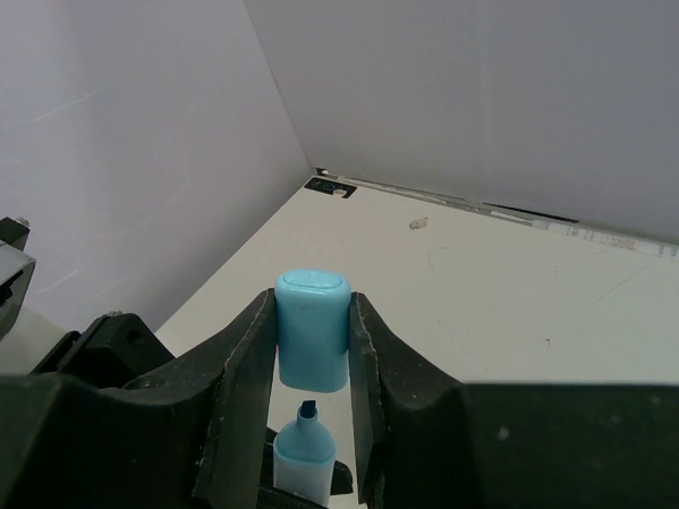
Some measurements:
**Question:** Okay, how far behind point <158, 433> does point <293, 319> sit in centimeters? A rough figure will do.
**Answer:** 8

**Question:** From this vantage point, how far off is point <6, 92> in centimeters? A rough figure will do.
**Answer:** 51

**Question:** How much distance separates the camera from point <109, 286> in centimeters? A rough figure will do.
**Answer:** 66

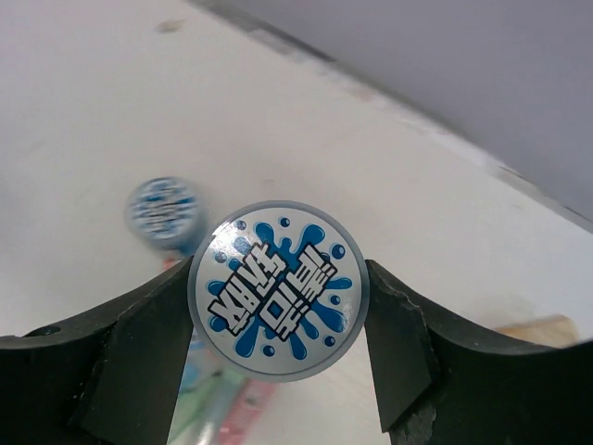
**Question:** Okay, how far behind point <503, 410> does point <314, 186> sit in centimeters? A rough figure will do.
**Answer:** 37

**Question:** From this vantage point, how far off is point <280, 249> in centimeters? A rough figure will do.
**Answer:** 13

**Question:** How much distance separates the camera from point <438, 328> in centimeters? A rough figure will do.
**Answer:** 8

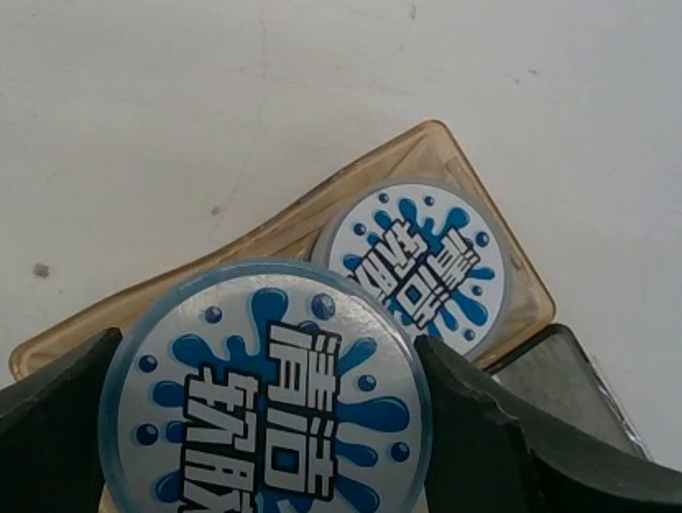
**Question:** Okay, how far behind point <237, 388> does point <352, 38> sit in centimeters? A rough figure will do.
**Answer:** 18

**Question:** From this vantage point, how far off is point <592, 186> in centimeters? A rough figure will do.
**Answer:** 31

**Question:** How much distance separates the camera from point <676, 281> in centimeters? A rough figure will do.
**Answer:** 31

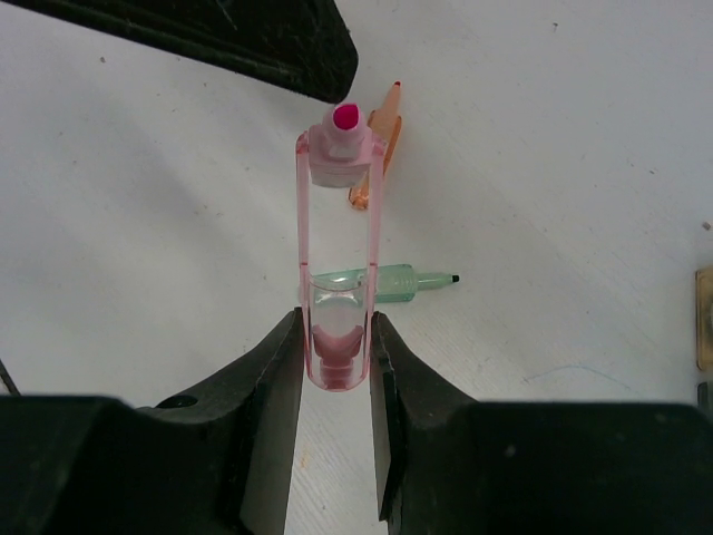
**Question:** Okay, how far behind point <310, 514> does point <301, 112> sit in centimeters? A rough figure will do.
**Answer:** 7

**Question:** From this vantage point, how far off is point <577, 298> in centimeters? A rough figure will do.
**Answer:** 32

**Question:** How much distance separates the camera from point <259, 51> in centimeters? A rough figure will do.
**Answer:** 9

